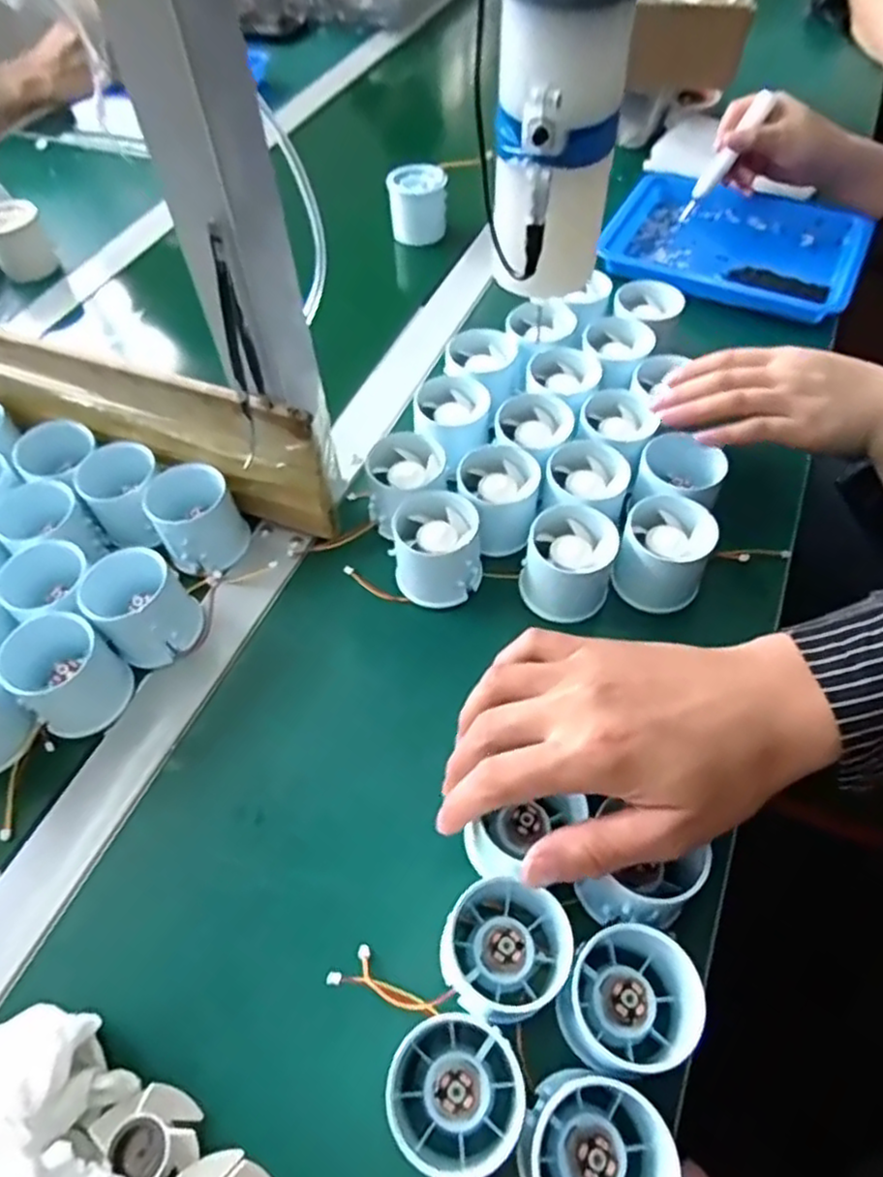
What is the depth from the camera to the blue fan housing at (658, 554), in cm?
42.6
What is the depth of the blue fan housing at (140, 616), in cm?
41.8
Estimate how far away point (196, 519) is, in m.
0.443
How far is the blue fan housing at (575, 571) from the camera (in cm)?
42.4
